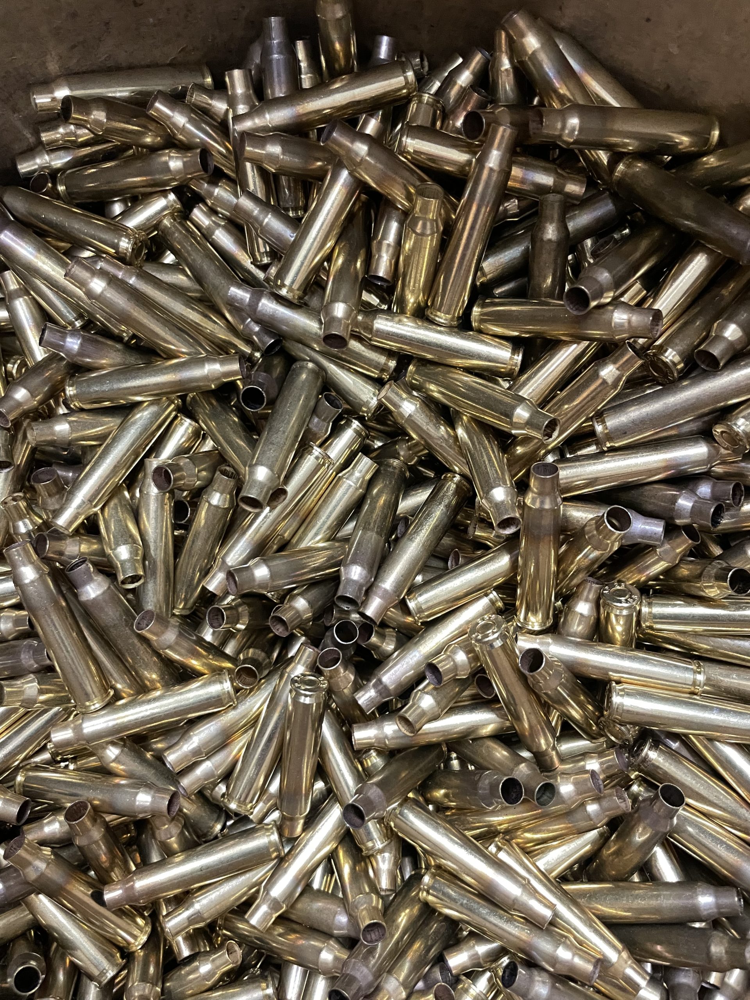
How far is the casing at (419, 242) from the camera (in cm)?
19.0
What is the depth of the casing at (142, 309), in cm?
19.9
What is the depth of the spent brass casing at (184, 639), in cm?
20.6
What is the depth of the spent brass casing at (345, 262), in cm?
19.7
